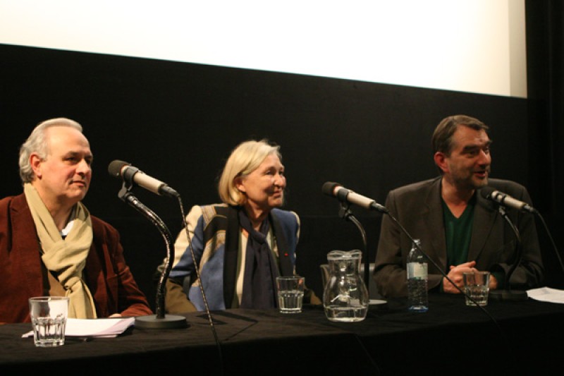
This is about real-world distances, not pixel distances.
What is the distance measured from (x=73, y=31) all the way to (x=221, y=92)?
818mm

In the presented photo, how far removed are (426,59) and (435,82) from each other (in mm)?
164

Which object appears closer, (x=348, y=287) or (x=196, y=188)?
(x=348, y=287)

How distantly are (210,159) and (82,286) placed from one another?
4.46 feet

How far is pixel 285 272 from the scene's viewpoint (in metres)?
2.96

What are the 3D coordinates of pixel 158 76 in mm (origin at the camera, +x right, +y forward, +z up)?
(-633, 3543, 573)

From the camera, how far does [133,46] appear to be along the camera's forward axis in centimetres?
352

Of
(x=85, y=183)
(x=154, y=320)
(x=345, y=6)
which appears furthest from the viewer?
(x=345, y=6)

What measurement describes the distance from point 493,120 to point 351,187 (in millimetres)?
1280

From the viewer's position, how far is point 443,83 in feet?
15.1

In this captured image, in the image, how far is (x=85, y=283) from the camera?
8.50 ft

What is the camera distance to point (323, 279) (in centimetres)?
278

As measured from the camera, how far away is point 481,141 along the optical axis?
10.6 feet

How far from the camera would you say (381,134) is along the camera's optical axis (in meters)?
4.30

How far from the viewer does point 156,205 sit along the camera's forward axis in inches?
139

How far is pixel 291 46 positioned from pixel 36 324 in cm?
275

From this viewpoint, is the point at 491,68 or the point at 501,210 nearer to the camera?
the point at 501,210

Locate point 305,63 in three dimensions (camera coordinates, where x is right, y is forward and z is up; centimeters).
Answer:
(14, 405, 73)

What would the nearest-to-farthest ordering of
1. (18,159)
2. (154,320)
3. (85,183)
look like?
(154,320) < (85,183) < (18,159)

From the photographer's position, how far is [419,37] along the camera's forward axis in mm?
4488

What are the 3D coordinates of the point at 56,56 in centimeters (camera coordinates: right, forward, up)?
(-108, 328, 63)

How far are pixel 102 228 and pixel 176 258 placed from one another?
318 millimetres

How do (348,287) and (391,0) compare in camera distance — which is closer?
(348,287)
